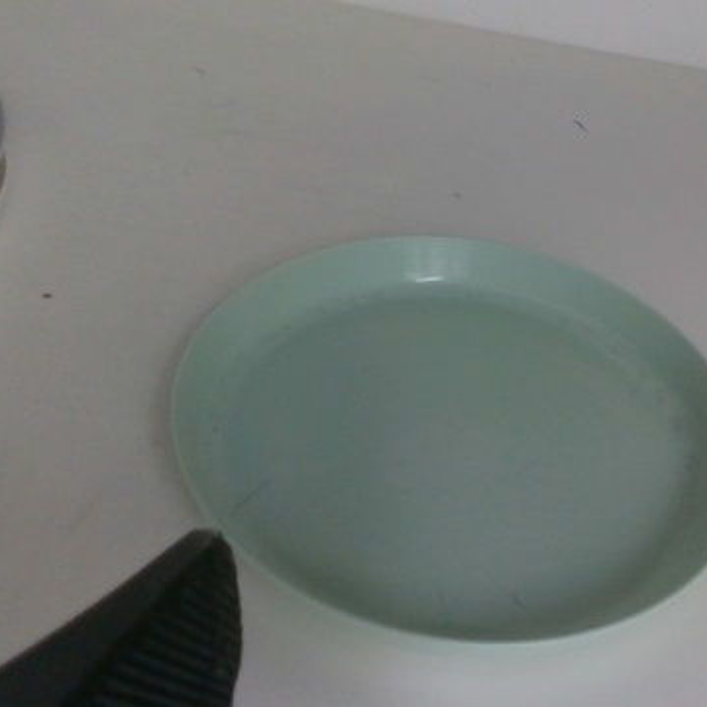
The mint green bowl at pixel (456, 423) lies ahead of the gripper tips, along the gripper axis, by 19 cm.
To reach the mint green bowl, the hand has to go left.
